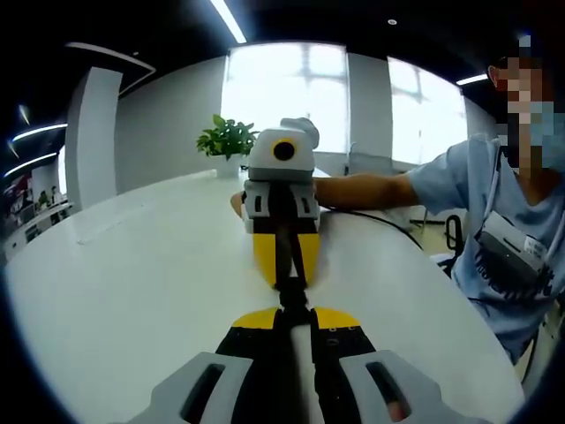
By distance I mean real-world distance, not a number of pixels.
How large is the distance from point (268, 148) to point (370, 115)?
2.506m

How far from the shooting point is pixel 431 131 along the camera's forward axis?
1.985 meters

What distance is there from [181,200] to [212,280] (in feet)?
1.324

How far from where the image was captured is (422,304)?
0.410ft

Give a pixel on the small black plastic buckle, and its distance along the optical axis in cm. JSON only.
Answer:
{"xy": [291, 291], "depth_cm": 13.9}

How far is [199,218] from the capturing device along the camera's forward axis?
1.079 feet

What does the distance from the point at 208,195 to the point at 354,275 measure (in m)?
0.489

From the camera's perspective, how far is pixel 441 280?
0.149 metres

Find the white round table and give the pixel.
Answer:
(132, 274)

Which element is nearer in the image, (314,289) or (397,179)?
(314,289)

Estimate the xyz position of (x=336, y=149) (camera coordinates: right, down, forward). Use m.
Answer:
(0.591, -0.960, 2.266)

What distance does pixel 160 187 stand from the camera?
0.766 metres

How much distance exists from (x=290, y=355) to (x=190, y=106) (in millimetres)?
2948

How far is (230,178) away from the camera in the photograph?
2.889 feet

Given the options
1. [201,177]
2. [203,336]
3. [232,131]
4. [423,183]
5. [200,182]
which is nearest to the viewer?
[203,336]

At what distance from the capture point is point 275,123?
7.108ft

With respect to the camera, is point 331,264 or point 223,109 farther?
point 223,109

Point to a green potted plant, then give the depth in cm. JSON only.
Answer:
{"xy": [227, 141], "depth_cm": 91.4}

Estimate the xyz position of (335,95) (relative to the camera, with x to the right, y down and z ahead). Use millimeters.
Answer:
(574, -1685, 2012)

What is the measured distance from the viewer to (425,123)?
1959 millimetres
